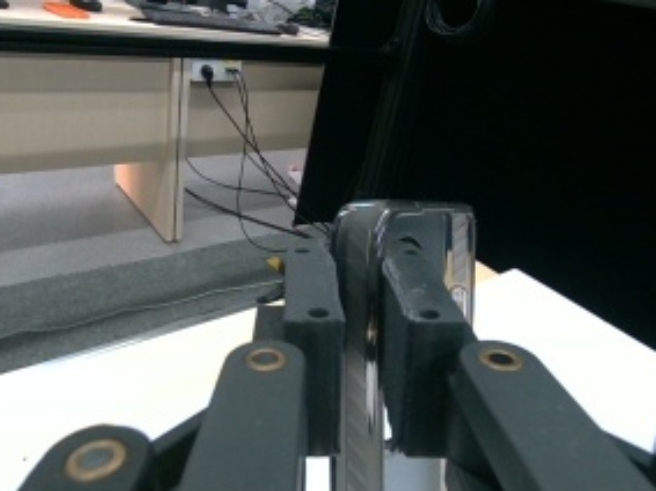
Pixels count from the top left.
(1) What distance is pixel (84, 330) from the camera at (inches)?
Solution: That's 54.4 in.
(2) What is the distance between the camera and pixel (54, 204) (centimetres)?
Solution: About 193.8 cm from the camera.
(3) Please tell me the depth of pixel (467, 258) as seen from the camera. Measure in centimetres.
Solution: Close to 12.1 cm.
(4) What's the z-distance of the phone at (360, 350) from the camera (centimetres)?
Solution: 10.3 cm from the camera.
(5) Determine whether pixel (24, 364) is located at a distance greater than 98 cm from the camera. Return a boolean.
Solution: True
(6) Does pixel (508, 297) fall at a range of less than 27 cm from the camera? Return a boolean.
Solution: False
